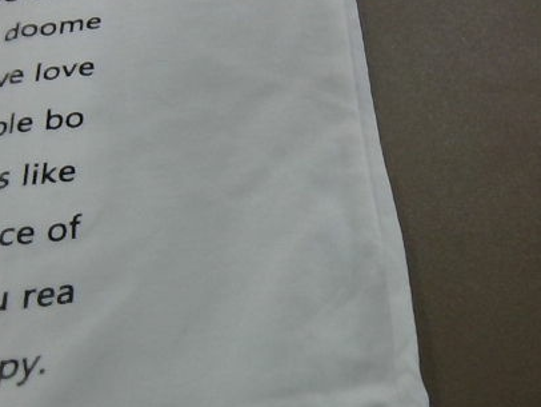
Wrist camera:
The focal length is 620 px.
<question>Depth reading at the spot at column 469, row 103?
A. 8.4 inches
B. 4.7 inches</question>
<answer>A</answer>
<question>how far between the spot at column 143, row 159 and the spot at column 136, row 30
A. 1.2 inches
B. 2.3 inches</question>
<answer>B</answer>
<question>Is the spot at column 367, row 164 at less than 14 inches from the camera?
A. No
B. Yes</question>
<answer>B</answer>
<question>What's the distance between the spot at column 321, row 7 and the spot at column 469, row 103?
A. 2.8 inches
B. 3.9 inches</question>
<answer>A</answer>
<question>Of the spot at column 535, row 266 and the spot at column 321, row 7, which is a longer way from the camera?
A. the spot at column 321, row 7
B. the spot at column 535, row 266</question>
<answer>A</answer>
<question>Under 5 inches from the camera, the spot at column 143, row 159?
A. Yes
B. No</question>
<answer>B</answer>
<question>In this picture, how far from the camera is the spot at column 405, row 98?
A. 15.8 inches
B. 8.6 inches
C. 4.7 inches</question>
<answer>B</answer>
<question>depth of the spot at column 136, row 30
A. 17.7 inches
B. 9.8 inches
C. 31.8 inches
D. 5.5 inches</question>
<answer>B</answer>
